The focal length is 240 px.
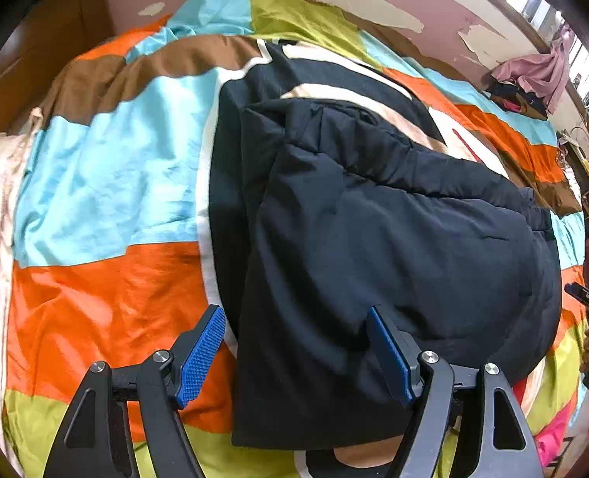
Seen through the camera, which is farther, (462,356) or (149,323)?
(149,323)

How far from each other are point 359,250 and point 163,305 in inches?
6.91

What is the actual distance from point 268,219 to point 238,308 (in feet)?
0.353

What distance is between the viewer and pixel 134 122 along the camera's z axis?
206 mm

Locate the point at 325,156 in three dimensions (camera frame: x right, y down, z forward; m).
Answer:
(0.021, -0.055, 0.150)

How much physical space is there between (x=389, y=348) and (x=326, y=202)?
9.0 cm

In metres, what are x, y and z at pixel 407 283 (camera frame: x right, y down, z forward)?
(0.064, 0.025, 0.122)

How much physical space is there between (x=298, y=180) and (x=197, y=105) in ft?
0.590

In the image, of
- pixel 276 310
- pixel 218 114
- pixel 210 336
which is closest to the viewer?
pixel 210 336

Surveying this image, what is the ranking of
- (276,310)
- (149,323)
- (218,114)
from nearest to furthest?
(276,310) → (149,323) → (218,114)

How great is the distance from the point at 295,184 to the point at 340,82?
20.3cm

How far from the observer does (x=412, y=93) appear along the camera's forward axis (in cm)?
27.7

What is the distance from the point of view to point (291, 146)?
0.489 feet

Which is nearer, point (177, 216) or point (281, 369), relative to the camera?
point (281, 369)

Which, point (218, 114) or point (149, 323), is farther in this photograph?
point (218, 114)

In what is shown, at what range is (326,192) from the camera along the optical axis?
14.3 centimetres

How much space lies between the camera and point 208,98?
22.2cm

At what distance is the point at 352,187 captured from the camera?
6.18 inches

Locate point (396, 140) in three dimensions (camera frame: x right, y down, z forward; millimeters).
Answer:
(79, -77, 160)

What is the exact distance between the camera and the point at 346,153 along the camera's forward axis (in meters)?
0.156

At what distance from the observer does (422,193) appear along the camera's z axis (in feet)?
0.525

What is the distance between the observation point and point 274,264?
130 mm

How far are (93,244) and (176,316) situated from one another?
123 mm
